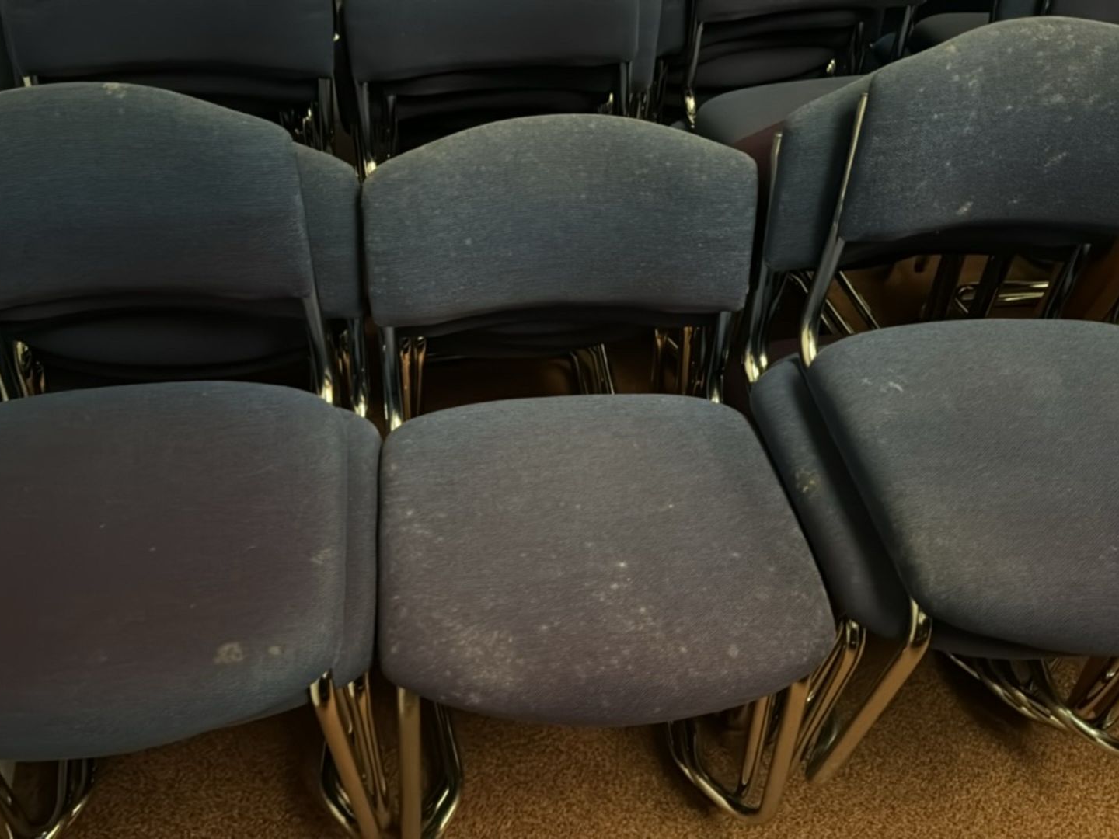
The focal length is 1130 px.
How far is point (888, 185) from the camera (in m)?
1.194
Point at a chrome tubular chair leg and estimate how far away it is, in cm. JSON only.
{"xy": [872, 702], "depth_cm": 112.2}
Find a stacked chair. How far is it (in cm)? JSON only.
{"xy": [116, 239], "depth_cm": 114.7}
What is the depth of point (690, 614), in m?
1.007
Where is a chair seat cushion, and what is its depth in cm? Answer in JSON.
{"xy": [113, 571], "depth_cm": 99.1}
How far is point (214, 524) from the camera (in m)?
1.029
